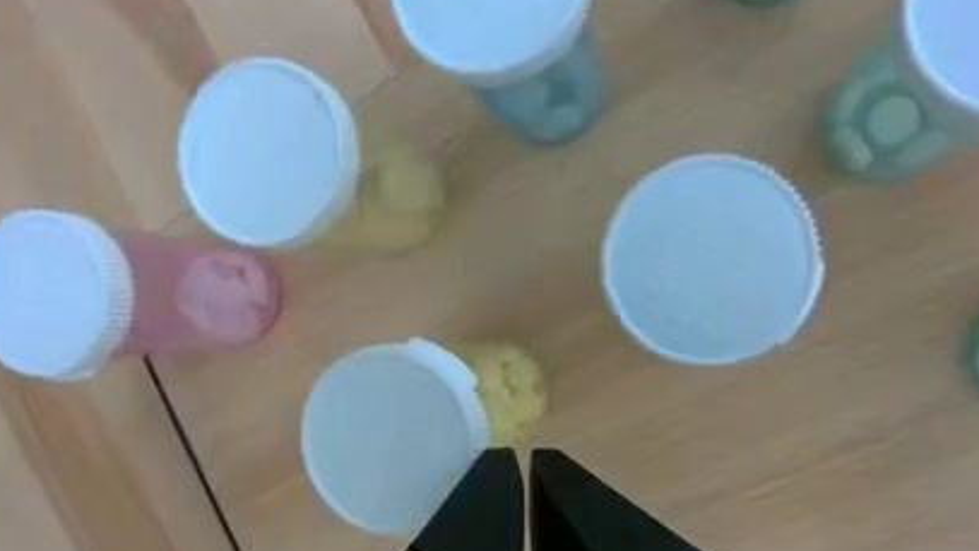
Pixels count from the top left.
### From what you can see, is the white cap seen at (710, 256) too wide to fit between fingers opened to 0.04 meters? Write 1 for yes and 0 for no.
0

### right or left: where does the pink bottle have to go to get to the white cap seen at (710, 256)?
right

